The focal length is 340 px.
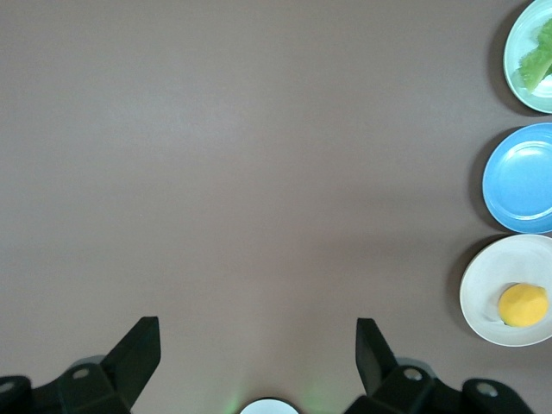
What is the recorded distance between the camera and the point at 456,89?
58.8 centimetres

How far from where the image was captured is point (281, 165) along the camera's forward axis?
0.620 metres

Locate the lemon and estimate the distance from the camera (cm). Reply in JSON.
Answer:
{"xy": [522, 304], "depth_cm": 60.6}

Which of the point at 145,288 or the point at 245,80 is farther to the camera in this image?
the point at 145,288

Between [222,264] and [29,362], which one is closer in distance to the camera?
[222,264]

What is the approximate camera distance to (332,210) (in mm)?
634

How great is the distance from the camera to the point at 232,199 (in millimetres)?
636

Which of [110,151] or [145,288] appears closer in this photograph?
[110,151]

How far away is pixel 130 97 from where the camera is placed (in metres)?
0.608

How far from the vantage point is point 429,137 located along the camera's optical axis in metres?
0.604

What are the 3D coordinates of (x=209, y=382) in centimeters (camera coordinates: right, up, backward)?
(-14.9, -36.7, -70.9)

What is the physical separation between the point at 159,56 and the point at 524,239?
2.444ft

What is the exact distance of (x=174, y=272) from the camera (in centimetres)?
66.7

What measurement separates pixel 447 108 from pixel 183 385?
76.5 centimetres

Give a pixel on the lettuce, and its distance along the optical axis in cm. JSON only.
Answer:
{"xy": [536, 59], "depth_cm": 56.0}

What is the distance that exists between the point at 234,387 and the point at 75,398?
0.695 metres

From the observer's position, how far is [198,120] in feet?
2.005

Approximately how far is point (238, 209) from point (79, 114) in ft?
1.125

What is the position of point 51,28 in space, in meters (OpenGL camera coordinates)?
(-0.405, 0.325, -0.591)
